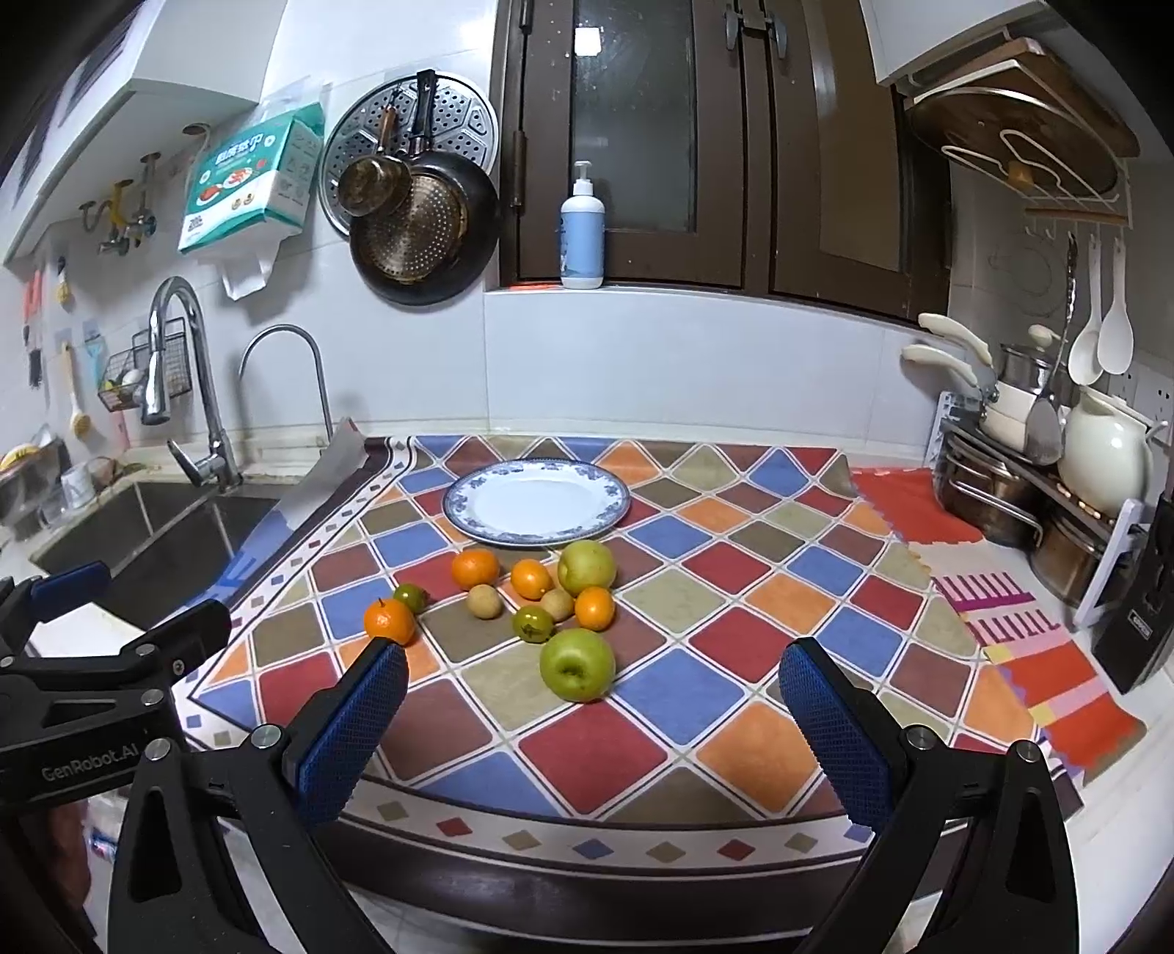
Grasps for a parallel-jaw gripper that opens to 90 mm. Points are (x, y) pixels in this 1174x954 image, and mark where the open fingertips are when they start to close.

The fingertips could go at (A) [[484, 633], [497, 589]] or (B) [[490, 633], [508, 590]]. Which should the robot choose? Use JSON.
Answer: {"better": "A", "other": "blocked"}

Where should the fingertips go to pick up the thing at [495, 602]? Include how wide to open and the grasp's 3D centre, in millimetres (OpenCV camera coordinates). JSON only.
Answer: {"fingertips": [[456, 616], [513, 602]], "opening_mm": 49, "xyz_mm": [-89, 86, 357]}

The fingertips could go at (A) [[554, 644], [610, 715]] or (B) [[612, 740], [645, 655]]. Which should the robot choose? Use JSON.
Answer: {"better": "A", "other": "misses"}

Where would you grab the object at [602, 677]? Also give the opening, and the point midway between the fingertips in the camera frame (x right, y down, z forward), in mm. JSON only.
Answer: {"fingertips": [[525, 713], [620, 645]], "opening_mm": 87, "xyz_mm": [-12, 115, 285]}

